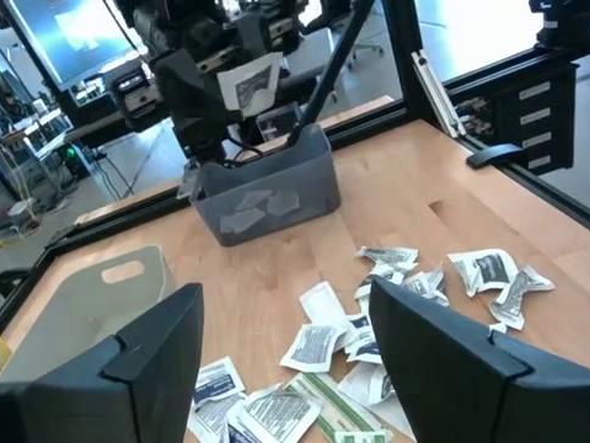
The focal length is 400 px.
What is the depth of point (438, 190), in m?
0.47
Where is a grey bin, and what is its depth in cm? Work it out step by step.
Pixel: (252, 198)
Opposite edges: (199, 214), (332, 164)
Apparent span = sqrt((332 - 199)^2 + (214 - 164)^2) = 142 px
True span: about 18.2 cm
Distance from the camera = focal length * true span / apparent span = 400 * 18.2 / 142 = 51.3 cm
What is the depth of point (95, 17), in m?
1.18
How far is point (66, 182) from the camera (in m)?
4.53
